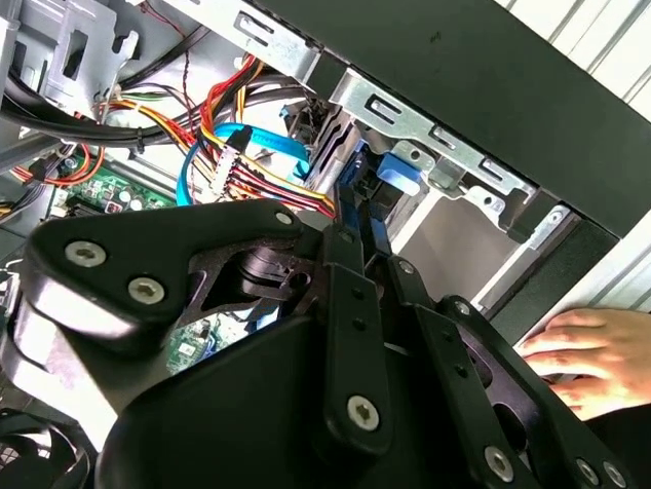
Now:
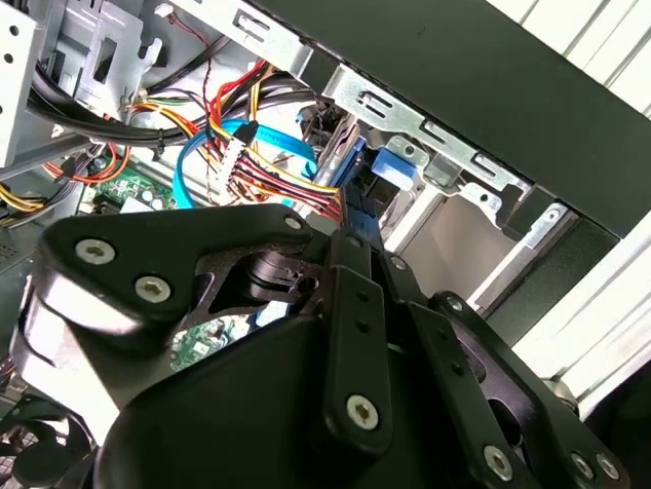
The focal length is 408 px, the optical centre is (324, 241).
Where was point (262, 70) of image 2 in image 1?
[253, 68]
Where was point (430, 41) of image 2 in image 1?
[443, 46]
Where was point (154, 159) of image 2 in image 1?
[130, 158]
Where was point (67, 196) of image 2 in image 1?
[36, 200]
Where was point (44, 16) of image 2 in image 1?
[8, 9]
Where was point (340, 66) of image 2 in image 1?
[347, 71]
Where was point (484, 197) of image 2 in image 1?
[487, 200]
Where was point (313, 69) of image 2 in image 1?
[320, 74]
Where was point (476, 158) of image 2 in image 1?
[484, 163]
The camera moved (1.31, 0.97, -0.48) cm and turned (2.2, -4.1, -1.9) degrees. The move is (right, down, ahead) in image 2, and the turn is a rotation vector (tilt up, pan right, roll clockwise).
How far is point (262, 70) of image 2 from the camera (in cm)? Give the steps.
Same point in image 1: (253, 68)
Lens distortion: small
With the camera's turn undone = (253, 68) rotated by (-2.2, 4.1, 1.9) degrees = (289, 86)
Shift in x = 289 − 262 = 27 px
Pixels from centre = 289 − 324 = -35 px
Depth = (focal length × move right − pixels from centre × move ahead) / shift = (408 × 1.31 − (-35) × (-0.48)) / 27 = (534.48 − 16.8) / 27 = 517.68 / 27 = 19.2 cm
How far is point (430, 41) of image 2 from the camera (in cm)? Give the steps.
Same point in image 1: (443, 46)
Lens distortion: small
With the camera's turn undone = (443, 46) rotated by (-2.2, 4.1, 1.9) degrees = (479, 65)
Shift in x = 479 − 430 = 49 px
Pixels from centre = 479 − 324 = 155 px
Depth = (focal length × move right − pixels from centre × move ahead) / shift = (408 × 1.31 − 155 × (-0.48)) / 49 = (534.48 − (-74.4)) / 49 = 608.88 / 49 = 12.4 cm
